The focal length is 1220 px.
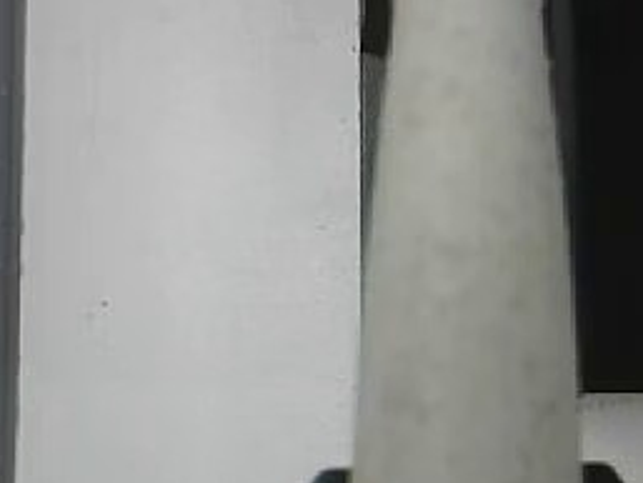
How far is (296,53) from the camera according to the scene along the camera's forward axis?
279mm

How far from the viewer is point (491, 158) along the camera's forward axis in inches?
4.11

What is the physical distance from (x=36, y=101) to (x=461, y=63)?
20.0 centimetres

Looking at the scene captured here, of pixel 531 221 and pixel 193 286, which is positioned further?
pixel 193 286

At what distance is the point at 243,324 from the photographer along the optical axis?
27.6 cm

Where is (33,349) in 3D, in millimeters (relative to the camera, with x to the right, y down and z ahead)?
(-64, 24, 286)

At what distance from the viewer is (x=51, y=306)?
28.7 cm

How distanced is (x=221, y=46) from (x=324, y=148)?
3.3 cm

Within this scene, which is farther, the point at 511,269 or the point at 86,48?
the point at 86,48

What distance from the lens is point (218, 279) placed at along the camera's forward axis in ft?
0.912

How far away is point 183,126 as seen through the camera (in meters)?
0.284

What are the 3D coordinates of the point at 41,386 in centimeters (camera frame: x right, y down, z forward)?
(-6.2, 3.3, 28.5)

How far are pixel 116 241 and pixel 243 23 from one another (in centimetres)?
5.7

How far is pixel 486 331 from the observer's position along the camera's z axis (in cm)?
9.8

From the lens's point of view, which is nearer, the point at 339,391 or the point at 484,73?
the point at 484,73

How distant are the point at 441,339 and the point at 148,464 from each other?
0.625ft

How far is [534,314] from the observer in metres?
0.100

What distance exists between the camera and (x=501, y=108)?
0.107 m

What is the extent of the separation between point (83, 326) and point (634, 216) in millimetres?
125

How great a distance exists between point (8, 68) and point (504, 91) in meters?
0.205

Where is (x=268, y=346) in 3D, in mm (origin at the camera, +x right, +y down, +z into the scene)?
(-12, 23, 274)
